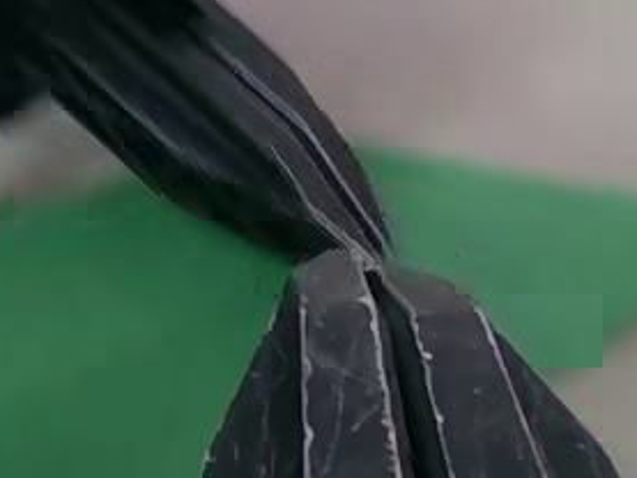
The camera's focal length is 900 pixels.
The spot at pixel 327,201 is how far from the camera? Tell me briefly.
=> Around 0.157 m.
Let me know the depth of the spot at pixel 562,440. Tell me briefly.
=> 0.068 m.
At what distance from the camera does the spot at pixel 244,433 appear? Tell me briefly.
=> About 0.070 m from the camera.
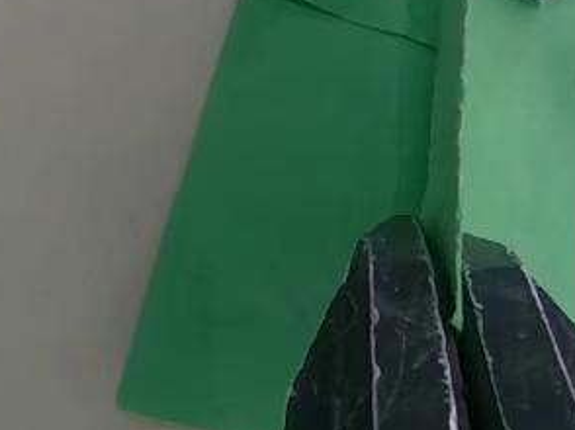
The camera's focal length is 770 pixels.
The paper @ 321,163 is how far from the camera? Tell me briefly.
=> Around 0.124 m.
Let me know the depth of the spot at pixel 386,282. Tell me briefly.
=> 0.075 m.
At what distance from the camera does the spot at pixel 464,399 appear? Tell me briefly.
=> About 0.064 m from the camera.
